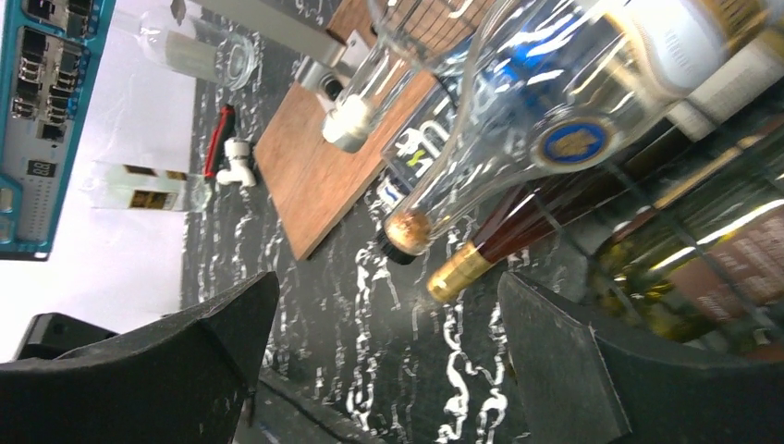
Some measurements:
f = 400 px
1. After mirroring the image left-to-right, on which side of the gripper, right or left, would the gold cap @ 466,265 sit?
Left.
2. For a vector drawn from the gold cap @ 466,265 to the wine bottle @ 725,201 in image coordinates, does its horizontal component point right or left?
Right.
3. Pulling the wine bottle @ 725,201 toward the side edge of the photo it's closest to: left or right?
Right.
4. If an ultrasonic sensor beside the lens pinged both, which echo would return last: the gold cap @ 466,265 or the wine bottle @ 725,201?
The gold cap.
